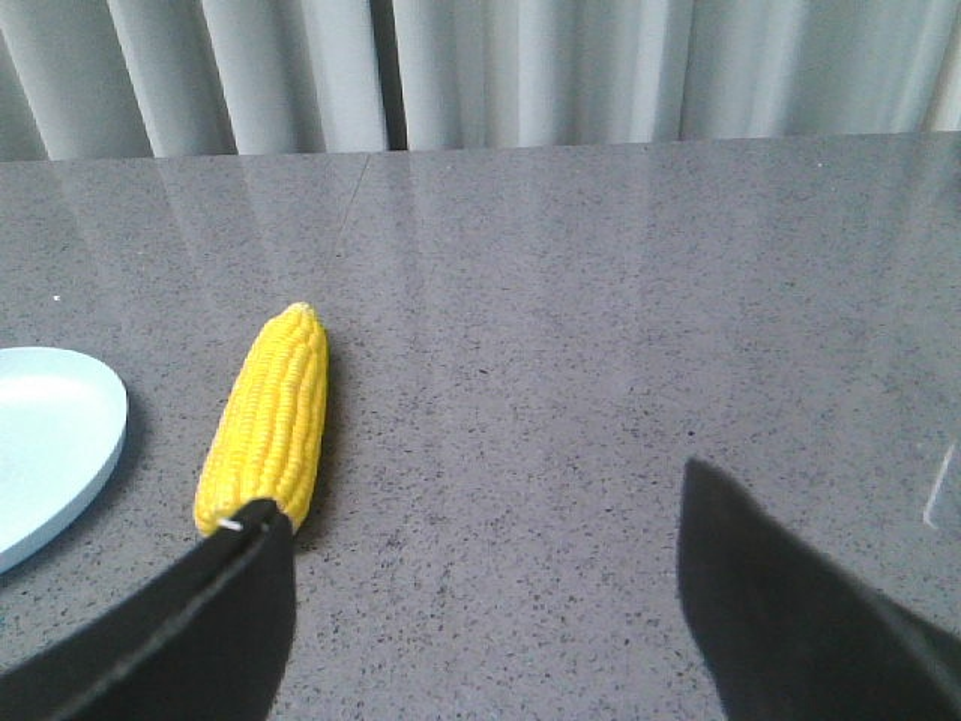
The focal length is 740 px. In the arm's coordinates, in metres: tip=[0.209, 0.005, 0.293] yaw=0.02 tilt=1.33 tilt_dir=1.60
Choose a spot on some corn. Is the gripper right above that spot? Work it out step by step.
Corn: at (265, 449)
Going straight down, the gripper lands: below the image
Error right in the image ≈ -0.110 m
Error up in the image ≈ 0.173 m
Image right, in the arm's axes = (cos(yaw), sin(yaw)) = (cos(0.02), sin(0.02)) = (1.000, 0.020)
Image up, in the arm's axes = (-sin(yaw), cos(yaw)) = (-0.020, 1.000)
Move = error right * image right + error up * image up = -0.110 * (1.000, 0.020) + 0.173 * (-0.020, 1.000) = (-0.113, 0.171) m
Target = tip + move = (0.209, 0.005) + (-0.113, 0.171) = (0.096, 0.176) m
Length of the move = sqrt((-0.113)^2 + 0.171^2) = 0.205 m
Lined up (within 0.02 m)? 0.205 >= 0.02, so no
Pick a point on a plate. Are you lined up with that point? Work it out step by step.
Plate: at (62, 398)
Going straight down, the gripper lands: below the image
Error right in the image ≈ -0.258 m
Error up in the image ≈ 0.262 m
Image right, in the arm's axes = (cos(yaw), sin(yaw)) = (cos(0.02), sin(0.02)) = (1.000, 0.020)
Image up, in the arm's axes = (-sin(yaw), cos(yaw)) = (-0.020, 1.000)
Move = error right * image right + error up * image up = -0.258 * (1.000, 0.020) + 0.262 * (-0.020, 1.000) = (-0.263, 0.257) m
Target = tip + move = (0.209, 0.005) + (-0.263, 0.257) = (-0.054, 0.262) m
Length of the move = sqrt((-0.263)^2 + 0.257^2) = 0.368 m
Lined up (within 0.02 m)? 0.368 >= 0.02, so no
